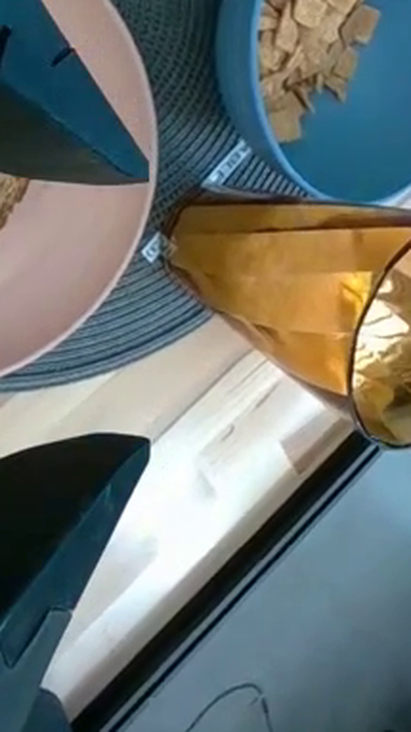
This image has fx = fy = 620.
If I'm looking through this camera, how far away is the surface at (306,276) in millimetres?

231 mm

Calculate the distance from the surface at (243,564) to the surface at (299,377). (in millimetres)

262 mm

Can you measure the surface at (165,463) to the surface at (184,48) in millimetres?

242 mm

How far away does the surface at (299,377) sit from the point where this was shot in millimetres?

240 mm

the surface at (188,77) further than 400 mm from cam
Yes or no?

no

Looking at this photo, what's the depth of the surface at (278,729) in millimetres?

2347 mm

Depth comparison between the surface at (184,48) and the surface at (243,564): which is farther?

the surface at (243,564)

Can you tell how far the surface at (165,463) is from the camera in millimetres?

398 mm

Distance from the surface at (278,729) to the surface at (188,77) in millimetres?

2485 mm

